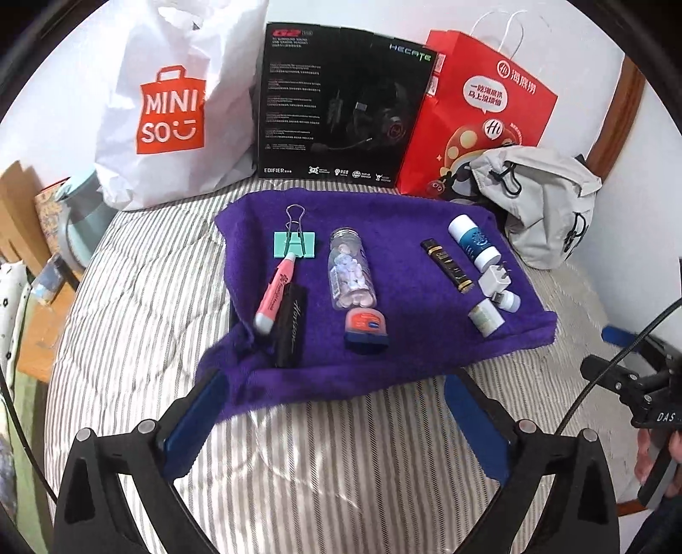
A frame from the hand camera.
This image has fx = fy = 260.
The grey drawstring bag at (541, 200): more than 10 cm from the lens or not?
yes

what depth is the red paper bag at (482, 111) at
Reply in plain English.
The red paper bag at (482, 111) has a depth from the camera of 25.2 cm.

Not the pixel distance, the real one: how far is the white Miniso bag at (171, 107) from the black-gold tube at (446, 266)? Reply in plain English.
The real-world distance between the white Miniso bag at (171, 107) and the black-gold tube at (446, 266) is approximately 35.8 cm.

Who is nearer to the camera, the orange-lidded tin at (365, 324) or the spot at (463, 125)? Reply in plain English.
Comparing the orange-lidded tin at (365, 324) and the spot at (463, 125), the smaller distance from the camera belongs to the orange-lidded tin at (365, 324).

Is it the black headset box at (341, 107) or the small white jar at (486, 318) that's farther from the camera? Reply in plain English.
Of the two, the black headset box at (341, 107) and the small white jar at (486, 318), the farther is the black headset box.

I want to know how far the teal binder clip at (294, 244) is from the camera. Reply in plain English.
Seen from the camera, the teal binder clip at (294, 244) lies at a depth of 26.0 cm.

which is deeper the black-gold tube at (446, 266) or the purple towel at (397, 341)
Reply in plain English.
Of the black-gold tube at (446, 266) and the purple towel at (397, 341), the more remote from the camera is the black-gold tube.

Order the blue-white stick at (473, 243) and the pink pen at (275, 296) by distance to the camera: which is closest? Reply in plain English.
Weighing the blue-white stick at (473, 243) against the pink pen at (275, 296) for camera distance, the nearer is the pink pen.

